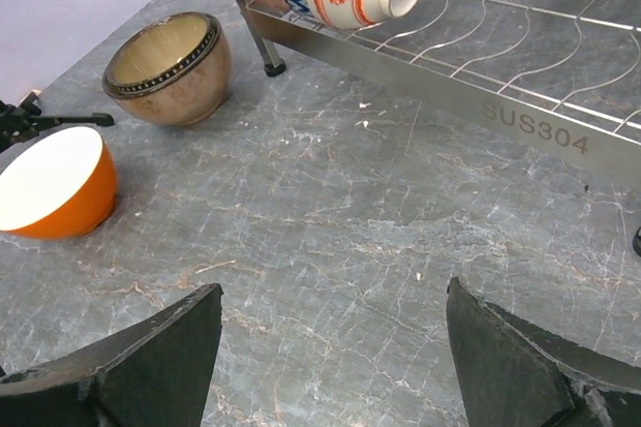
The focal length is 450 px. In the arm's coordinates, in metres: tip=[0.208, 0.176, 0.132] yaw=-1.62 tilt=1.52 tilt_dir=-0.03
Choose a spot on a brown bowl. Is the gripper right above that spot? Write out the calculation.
Brown bowl: at (177, 81)
Going straight down, the gripper lands at: (401, 400)
Gap right in the picture: about -0.166 m
Gap up in the picture: about 0.272 m
Picture right, in the arm's axes = (cos(yaw), sin(yaw)) = (cos(-1.62), sin(-1.62)) = (-0.049, -0.999)
Picture up, in the arm's axes = (-sin(yaw), cos(yaw)) = (0.999, -0.049)
Move = gap right * picture right + gap up * picture up = -0.166 * (-0.049, -0.999) + 0.272 * (0.999, -0.049) = (0.280, 0.153) m
Target = tip + move = (0.208, 0.176) + (0.280, 0.153) = (0.488, 0.329) m
Length of the move = sqrt(0.280^2 + 0.153^2) = 0.319 m
Lined up (within 0.02 m)? 0.319 >= 0.02, so no
